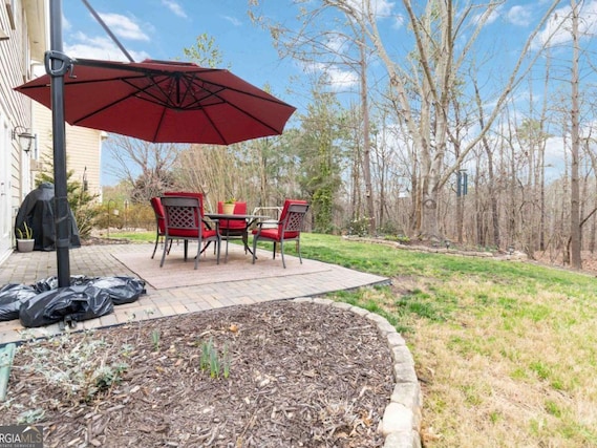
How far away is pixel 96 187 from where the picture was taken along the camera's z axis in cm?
1307

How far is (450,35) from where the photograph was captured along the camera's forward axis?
6.47 meters

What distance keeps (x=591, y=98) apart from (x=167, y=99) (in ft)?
33.8

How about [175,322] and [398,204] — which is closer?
[175,322]

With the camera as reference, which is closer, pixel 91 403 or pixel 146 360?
pixel 91 403

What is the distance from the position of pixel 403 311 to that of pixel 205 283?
194 cm

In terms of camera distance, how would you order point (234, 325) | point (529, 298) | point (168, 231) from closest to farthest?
point (234, 325)
point (529, 298)
point (168, 231)

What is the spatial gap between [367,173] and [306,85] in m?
4.06

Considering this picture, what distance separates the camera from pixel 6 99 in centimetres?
454

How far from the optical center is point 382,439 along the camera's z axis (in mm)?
1220

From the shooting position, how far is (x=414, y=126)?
25.7ft

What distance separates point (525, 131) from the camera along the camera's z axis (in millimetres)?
10637

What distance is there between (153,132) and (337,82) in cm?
578

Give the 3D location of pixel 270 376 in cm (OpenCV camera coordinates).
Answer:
(-14, 76, 161)

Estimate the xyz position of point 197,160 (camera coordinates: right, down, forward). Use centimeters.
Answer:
(-305, -195, 992)

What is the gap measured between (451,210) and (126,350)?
1362cm

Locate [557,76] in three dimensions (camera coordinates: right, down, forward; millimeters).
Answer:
(6825, -3896, 8188)

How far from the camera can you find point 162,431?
4.04 feet

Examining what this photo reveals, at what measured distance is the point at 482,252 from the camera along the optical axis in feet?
23.8

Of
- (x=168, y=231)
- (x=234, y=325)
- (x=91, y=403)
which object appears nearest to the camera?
(x=91, y=403)

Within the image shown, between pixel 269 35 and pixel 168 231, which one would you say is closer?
pixel 168 231

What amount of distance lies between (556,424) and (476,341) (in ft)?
2.75

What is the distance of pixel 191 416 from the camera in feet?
4.32
